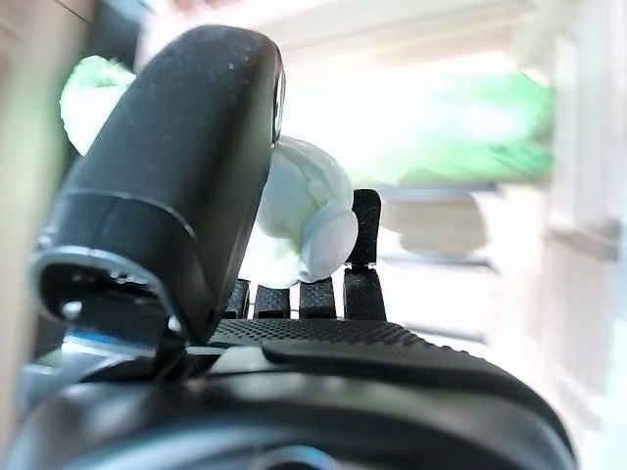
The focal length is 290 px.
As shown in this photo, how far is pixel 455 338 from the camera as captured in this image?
0.274 meters

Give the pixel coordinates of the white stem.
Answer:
(309, 220)

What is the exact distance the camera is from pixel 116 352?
46 millimetres

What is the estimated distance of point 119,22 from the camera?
0.879 feet

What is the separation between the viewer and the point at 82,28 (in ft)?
0.805

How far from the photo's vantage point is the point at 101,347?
46 mm

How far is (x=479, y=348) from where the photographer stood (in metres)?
0.266
